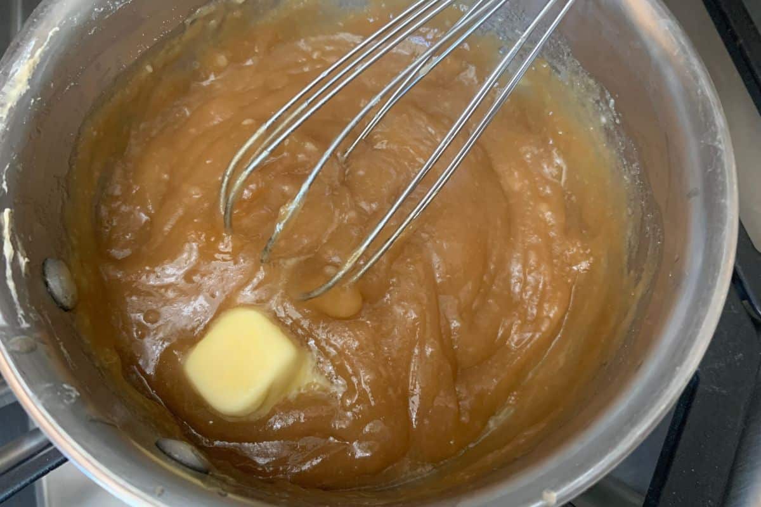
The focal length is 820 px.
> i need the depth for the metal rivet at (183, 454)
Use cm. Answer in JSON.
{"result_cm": 18.4}
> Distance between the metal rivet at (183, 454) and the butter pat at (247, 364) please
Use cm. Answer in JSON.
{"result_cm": 2.7}
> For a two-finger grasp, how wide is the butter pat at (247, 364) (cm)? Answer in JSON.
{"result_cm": 3.2}
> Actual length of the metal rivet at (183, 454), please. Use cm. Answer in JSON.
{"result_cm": 1.3}
